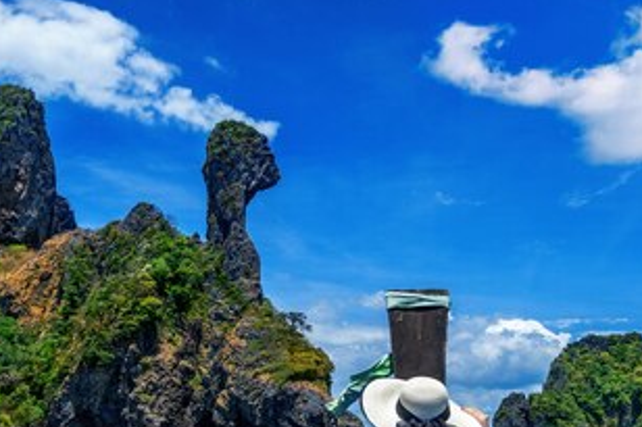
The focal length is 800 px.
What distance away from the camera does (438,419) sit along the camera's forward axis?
4190 mm

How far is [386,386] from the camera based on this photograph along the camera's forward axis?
15.3ft

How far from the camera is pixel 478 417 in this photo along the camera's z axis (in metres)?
4.43

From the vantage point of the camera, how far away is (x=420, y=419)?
13.7 feet

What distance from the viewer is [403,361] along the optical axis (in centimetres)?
625

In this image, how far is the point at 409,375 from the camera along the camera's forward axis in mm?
6171

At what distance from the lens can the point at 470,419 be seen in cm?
436
